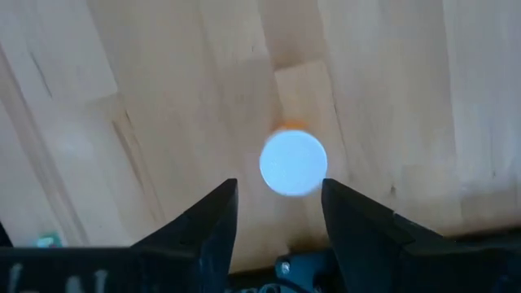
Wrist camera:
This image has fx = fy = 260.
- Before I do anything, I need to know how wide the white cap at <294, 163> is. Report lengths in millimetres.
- I'd say 46mm.
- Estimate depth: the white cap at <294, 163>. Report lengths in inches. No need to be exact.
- Maybe 7in.
